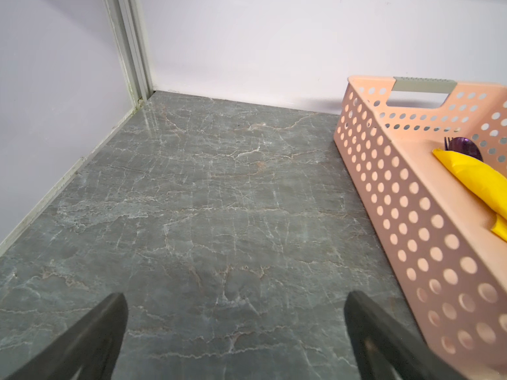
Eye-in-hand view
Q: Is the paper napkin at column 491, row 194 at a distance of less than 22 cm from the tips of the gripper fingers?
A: Nope
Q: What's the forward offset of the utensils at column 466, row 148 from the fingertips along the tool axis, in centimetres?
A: 20.7 cm
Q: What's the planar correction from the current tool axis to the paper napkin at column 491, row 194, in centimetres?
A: Right by 29.1 cm / down by 3.4 cm
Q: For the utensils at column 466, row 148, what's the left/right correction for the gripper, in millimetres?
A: Right by 307 mm
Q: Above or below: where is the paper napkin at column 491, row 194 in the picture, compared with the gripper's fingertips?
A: Above
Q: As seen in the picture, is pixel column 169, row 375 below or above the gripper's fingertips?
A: Below
